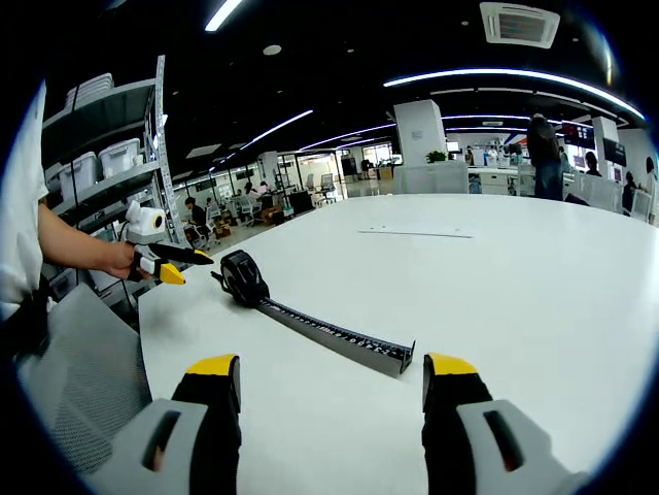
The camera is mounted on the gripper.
Looking at the spot at pixel [248, 277] and the spot at pixel [390, 87], the camera sits closer to the spot at pixel [248, 277].
Looking at the spot at pixel [271, 195] and the spot at pixel [422, 364], the camera sits closer to the spot at pixel [422, 364].
Looking at the spot at pixel [476, 157] and the spot at pixel [445, 238], the camera sits closer to the spot at pixel [445, 238].
From where the picture was taken, the spot at pixel [403, 400] is about 5.6 in away.
A string stretched from the spot at pixel [248, 277] to the spot at pixel [271, 195] would measure 204.2 in.
